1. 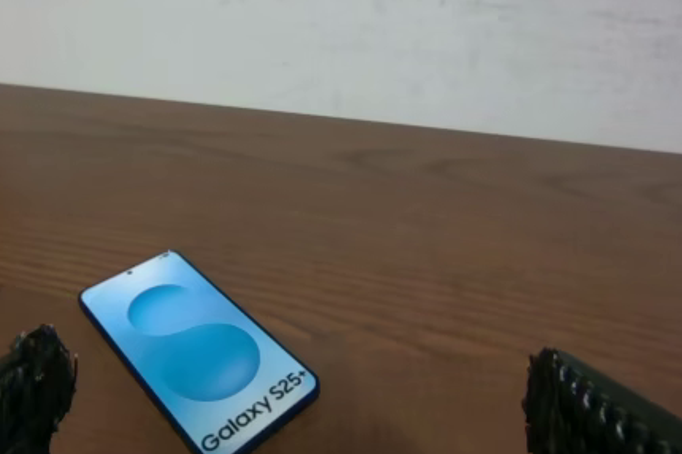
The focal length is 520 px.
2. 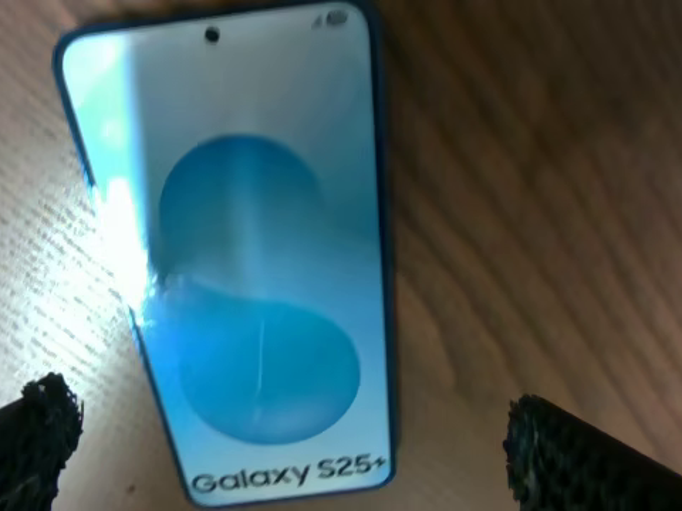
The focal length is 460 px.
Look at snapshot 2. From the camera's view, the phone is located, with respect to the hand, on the left.
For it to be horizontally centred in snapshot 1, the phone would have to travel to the right.
